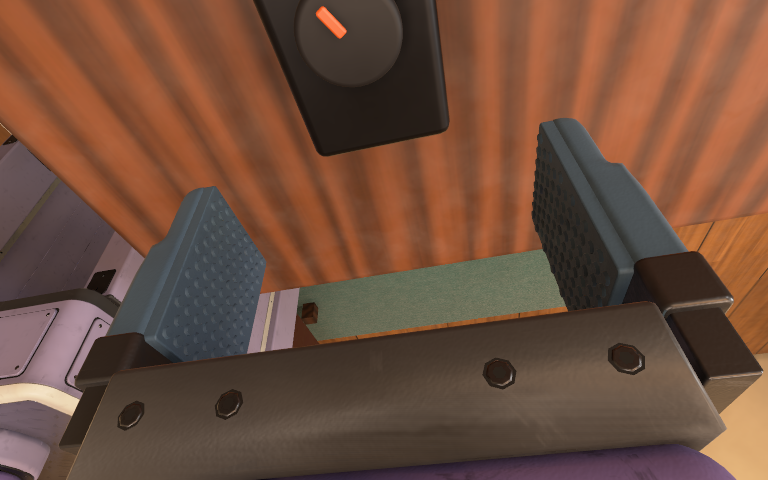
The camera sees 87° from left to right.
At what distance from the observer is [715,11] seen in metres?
0.32

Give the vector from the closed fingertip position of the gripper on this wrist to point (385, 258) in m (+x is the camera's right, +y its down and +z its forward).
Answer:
(0.002, 0.036, 0.404)

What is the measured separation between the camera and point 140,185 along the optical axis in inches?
16.89

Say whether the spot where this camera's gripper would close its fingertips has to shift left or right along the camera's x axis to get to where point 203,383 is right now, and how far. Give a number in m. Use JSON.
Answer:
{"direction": "left", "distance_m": 0.030}

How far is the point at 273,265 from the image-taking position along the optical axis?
0.54 meters

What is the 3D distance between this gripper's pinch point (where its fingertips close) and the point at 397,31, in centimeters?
12.8

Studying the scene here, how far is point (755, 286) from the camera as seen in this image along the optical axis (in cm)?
208.5

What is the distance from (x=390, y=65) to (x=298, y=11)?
55 millimetres

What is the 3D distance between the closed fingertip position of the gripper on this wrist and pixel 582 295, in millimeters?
64

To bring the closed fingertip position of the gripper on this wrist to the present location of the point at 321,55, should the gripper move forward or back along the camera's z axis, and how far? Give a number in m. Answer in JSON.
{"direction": "forward", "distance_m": 0.091}

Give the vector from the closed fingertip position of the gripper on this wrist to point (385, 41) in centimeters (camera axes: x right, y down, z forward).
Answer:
(0.1, -9.4, 8.7)

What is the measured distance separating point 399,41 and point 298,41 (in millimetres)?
54

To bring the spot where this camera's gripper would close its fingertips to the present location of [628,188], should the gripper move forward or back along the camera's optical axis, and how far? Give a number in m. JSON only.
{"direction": "back", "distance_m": 0.043}

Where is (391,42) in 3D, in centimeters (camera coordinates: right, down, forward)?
(0.4, -10.5, 21.8)

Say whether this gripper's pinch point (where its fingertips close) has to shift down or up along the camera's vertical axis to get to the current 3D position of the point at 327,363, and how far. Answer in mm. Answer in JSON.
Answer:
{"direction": "down", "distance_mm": 32}

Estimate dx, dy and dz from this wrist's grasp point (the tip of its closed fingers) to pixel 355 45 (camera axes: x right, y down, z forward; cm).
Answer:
(-1.5, -9.2, 8.8)

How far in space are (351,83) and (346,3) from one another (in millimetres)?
42

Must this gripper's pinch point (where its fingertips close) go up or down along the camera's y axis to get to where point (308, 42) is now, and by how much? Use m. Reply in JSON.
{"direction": "up", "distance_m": 0.093}

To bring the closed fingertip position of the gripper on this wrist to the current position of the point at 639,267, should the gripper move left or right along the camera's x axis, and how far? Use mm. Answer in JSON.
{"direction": "right", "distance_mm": 47}

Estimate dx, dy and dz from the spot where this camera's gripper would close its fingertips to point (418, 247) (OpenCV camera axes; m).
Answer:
(0.044, 0.022, 0.389)
